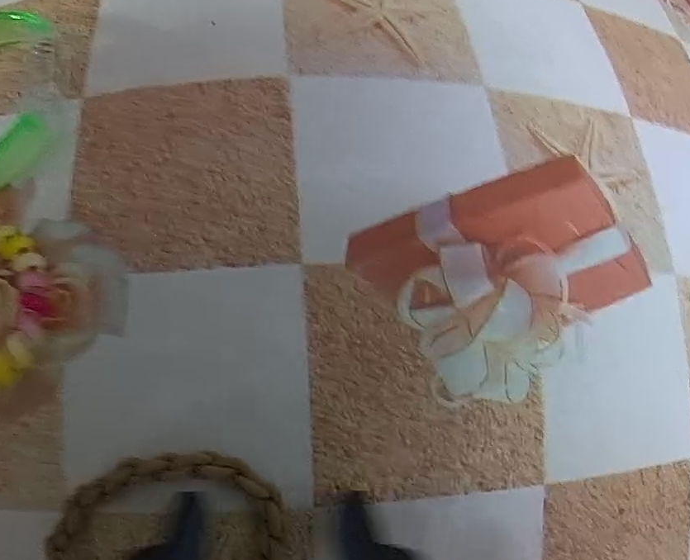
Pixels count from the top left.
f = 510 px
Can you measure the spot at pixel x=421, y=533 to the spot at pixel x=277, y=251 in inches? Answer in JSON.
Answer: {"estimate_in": 3}
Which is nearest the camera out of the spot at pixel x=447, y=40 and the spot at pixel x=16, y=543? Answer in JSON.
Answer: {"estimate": "spot at pixel x=16, y=543"}
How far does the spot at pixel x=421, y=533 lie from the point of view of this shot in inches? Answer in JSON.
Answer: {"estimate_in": 5}
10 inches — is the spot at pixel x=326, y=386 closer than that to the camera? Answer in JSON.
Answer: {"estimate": true}
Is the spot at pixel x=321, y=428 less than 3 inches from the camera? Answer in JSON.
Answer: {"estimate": false}
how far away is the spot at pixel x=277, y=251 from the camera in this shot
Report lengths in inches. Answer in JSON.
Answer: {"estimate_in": 5}
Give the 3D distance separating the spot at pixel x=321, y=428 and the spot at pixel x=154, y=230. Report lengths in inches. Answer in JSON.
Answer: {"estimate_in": 3}
